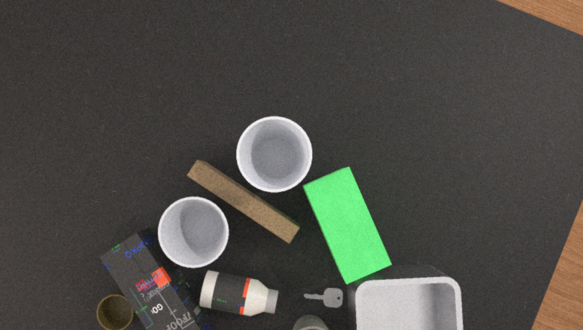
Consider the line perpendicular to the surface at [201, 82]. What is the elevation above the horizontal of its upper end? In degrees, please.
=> 90°
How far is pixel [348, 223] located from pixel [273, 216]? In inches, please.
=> 3.7 inches
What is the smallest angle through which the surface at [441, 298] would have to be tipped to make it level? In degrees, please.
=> 90°
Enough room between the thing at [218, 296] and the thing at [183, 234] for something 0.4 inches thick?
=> Yes
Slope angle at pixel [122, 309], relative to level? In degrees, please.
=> 0°
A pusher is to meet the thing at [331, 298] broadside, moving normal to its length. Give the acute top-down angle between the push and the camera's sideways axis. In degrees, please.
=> 87°
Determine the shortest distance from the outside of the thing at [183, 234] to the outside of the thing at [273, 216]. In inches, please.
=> 0.4 inches
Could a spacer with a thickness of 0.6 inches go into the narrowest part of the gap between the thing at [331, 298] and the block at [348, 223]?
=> Yes
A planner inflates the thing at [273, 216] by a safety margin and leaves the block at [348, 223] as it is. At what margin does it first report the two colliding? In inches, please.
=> 1.0 inches
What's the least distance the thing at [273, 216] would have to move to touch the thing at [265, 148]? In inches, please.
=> 0.8 inches
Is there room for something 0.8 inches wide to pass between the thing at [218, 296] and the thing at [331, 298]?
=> Yes
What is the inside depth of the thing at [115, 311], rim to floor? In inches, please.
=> 1.2 inches
